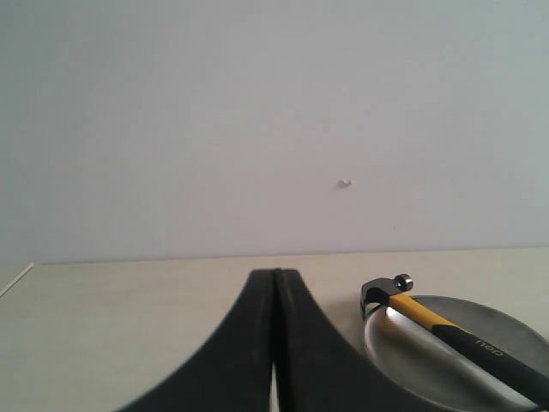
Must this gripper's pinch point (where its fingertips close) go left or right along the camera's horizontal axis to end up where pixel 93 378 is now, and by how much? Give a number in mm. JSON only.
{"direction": "left", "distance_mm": 184}

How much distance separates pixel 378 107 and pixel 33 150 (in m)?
0.510

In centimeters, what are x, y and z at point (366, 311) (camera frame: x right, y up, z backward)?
(12.0, -15.9, -54.3)

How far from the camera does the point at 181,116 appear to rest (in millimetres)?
615

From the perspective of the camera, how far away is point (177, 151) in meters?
0.633

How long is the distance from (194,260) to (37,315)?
231 millimetres

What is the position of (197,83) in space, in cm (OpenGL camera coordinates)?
(-10.7, 14.6, -60.0)

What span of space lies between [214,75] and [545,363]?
518 millimetres

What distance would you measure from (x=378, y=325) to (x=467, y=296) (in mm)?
164

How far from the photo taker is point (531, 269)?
2.120ft

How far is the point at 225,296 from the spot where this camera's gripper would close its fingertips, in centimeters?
48.4

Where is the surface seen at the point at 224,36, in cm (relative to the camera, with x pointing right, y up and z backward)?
(-6.7, 20.6, -58.0)

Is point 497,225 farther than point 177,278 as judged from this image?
Yes

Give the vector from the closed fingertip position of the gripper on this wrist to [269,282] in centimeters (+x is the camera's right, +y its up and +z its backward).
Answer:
(-0.2, 0.8, 1.5)

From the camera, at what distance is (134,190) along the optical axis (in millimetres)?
651

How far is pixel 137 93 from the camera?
1.967ft

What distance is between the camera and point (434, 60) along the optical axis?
0.610 metres

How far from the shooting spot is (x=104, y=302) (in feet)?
1.888

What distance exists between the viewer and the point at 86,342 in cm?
49.3

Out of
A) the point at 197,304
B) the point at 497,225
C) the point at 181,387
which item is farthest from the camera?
the point at 497,225

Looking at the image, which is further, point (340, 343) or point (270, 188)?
point (270, 188)

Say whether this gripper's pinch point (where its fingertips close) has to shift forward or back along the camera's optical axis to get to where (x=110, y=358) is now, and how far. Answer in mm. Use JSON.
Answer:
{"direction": "forward", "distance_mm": 344}

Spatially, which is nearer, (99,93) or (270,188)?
(99,93)

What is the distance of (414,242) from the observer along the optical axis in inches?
28.16

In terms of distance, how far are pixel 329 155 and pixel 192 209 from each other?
0.231m

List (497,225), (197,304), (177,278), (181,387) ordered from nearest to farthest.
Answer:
(181,387), (197,304), (177,278), (497,225)

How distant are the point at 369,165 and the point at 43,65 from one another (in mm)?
487
